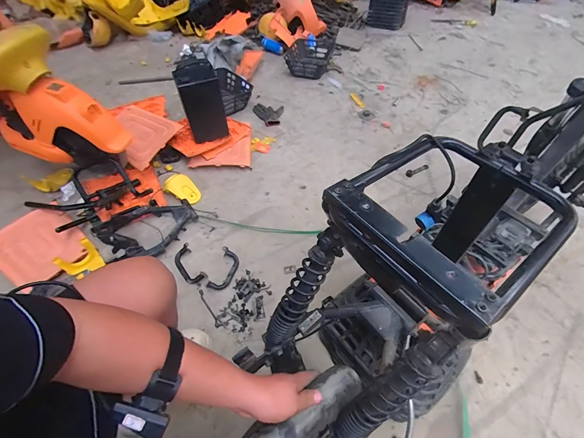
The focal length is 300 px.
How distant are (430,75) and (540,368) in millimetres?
1707

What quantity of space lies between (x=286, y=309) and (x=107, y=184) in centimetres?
108.8

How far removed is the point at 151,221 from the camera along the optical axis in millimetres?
1151

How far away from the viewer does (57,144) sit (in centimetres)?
110.2

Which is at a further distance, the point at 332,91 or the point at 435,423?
the point at 332,91

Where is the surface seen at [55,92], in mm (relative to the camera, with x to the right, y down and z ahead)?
(-754, -402, 969)

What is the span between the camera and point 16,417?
1.229 ft

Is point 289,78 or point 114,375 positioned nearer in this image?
point 114,375

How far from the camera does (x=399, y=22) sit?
2339 mm

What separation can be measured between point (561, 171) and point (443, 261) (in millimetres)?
1049

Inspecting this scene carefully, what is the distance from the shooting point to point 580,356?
86.9 centimetres

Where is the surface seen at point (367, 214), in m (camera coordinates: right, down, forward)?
(0.085, -0.005, 0.340)

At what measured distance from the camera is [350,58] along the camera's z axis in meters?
2.02

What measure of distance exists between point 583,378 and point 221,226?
3.878 feet

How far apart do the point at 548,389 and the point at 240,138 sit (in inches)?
54.55

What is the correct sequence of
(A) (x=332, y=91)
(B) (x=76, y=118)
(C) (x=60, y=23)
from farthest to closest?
1. (C) (x=60, y=23)
2. (A) (x=332, y=91)
3. (B) (x=76, y=118)

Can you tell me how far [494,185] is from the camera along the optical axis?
0.46 m

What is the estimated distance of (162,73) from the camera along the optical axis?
73.46 inches

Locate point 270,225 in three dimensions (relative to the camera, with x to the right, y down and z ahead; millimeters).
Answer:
(-79, 24, 1133)

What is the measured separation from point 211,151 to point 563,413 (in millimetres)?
1456

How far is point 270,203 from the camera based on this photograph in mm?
1248

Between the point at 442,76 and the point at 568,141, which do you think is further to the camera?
the point at 442,76

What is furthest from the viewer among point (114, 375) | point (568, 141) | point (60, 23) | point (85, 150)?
point (60, 23)
